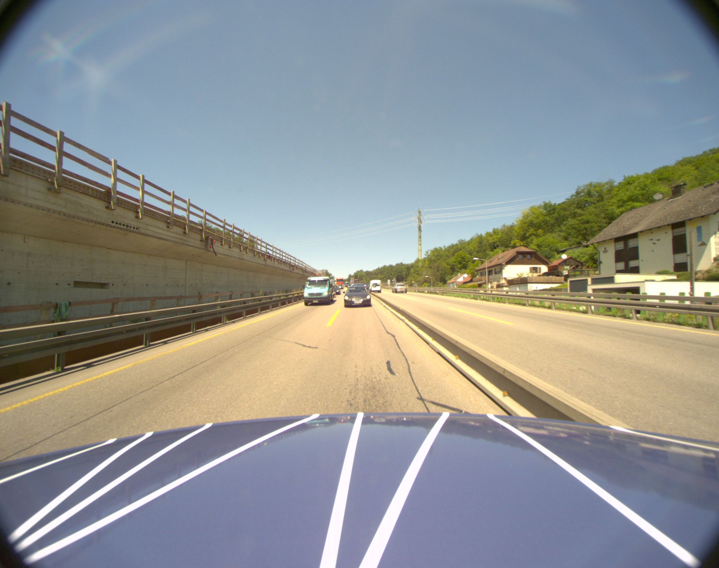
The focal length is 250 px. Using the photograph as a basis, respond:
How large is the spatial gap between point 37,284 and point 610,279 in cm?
4099

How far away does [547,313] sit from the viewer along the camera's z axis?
12296 mm

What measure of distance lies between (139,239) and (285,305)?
1319 centimetres

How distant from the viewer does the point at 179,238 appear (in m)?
12.1

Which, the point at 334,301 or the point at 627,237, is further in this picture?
the point at 627,237

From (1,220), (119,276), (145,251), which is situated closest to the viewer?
(1,220)

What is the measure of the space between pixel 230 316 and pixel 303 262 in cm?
3215

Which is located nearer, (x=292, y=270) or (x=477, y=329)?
(x=477, y=329)

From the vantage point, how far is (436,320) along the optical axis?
36.6 ft

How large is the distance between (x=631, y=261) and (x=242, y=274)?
4650 cm

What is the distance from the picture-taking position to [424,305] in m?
17.7

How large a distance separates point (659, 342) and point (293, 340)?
968 centimetres

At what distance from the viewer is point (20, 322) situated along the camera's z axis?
23.5 ft

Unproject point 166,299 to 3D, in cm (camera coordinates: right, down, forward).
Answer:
(-813, 55, 1054)

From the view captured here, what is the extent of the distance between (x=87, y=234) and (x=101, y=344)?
5.19m

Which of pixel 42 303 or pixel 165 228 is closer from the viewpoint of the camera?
pixel 42 303

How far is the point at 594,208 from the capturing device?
254ft

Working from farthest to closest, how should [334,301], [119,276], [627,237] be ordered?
[627,237], [334,301], [119,276]

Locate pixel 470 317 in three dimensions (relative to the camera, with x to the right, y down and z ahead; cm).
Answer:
(502, 141, 1155)

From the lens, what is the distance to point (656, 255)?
29837 millimetres

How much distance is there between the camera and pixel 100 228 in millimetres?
8346

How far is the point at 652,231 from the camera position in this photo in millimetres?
30220

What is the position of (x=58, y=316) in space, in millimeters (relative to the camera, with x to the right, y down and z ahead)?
(-7997, 773, 6676)
